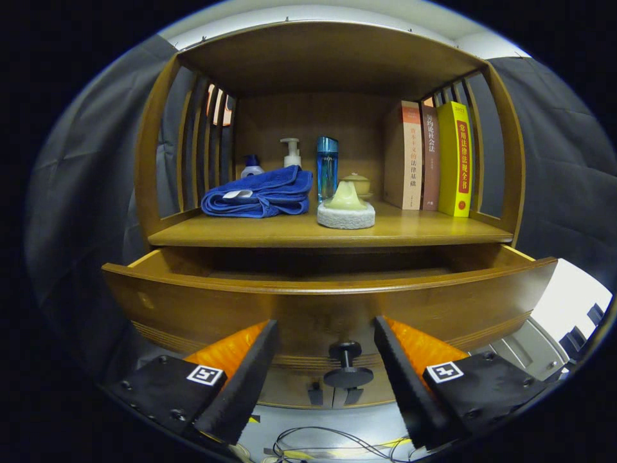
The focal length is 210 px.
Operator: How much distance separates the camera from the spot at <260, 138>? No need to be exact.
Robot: approximately 21 in
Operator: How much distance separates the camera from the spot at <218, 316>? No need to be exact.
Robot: approximately 6 in
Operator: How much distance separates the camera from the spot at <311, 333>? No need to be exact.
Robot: approximately 6 in
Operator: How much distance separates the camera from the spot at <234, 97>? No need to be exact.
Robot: approximately 18 in
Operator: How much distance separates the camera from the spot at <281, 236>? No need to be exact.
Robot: approximately 9 in
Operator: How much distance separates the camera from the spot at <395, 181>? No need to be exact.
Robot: approximately 17 in
